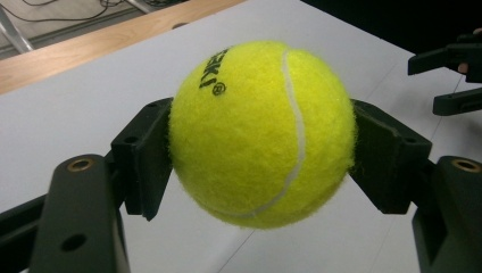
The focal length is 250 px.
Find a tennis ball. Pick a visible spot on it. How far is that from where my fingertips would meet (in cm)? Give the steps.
Where the fingertips would meet: at (251, 125), depth ≈ 10.8 cm
Tennis ball: at (262, 120), depth ≈ 7.3 cm
Forward = object depth − fingertip depth = 7.3 − 10.8 = -3.5 cm
Right of the fingertips ≈ 0.2 cm
Down from the fingertips ≈ 0.0 cm
Distance = √(forward² + right² + down²) = √((-3.5)² + 0.2² + 0.0²) = 3.5 cm
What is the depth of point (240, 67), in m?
0.079
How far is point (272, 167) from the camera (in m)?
0.075
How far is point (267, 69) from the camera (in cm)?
7.8
